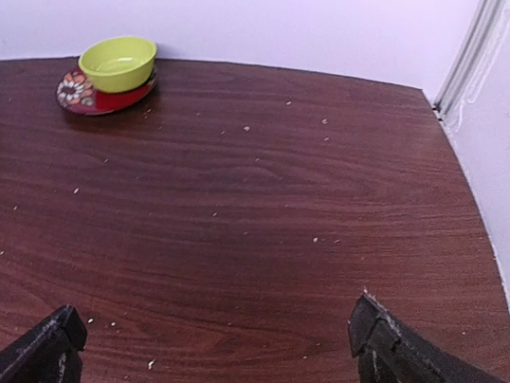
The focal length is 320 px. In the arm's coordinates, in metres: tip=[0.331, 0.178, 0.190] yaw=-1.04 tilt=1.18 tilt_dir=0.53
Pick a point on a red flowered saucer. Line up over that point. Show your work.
Red flowered saucer: at (79, 97)
Where the gripper would land: (218, 375)
Gap right in the image ≈ -0.205 m
Gap up in the image ≈ 0.351 m
Image right, in the arm's axes = (cos(yaw), sin(yaw)) = (cos(-1.04), sin(-1.04)) = (0.506, -0.862)
Image up, in the arm's axes = (-sin(yaw), cos(yaw)) = (0.862, 0.506)
Move = gap right · image right + gap up · image up = -0.205 · (0.506, -0.862) + 0.351 · (0.862, 0.506) = (0.199, 0.354) m
Target = tip + move = (0.331, 0.178) + (0.199, 0.354) = (0.530, 0.532) m
Length of the move = √(0.199² + 0.354²) = 0.406 m
Lined up before moving (within 0.02 m)? 0.406 ≥ 0.02, so no
